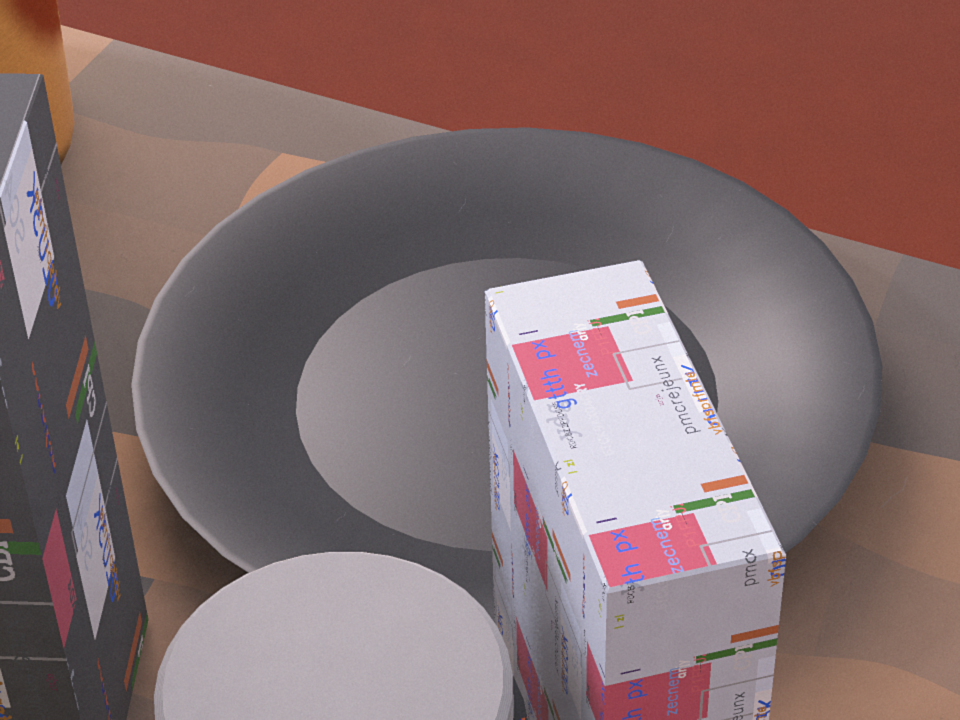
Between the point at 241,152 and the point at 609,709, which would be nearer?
the point at 609,709

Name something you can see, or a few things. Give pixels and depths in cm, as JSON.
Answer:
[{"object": "plate", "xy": [379, 340], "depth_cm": 75.4}]

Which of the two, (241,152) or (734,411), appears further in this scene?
(241,152)

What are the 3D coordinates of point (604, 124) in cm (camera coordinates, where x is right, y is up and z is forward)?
(12.4, 23.5, 220.7)

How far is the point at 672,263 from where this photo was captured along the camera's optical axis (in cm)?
77.3

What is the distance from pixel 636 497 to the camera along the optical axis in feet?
1.508

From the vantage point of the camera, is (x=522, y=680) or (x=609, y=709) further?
(x=522, y=680)

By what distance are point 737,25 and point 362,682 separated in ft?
6.327

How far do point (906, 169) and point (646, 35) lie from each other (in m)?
0.335

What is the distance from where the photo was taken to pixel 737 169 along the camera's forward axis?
2.149 metres

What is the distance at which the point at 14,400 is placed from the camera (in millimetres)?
514

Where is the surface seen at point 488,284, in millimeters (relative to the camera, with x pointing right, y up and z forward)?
(3, 26, 774)

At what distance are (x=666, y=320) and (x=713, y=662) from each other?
8.0 cm

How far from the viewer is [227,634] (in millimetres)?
480

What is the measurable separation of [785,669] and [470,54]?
170.3 centimetres

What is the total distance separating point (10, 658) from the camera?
22.44 inches

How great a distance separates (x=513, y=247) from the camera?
0.786 meters

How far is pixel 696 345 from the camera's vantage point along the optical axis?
29.47 inches
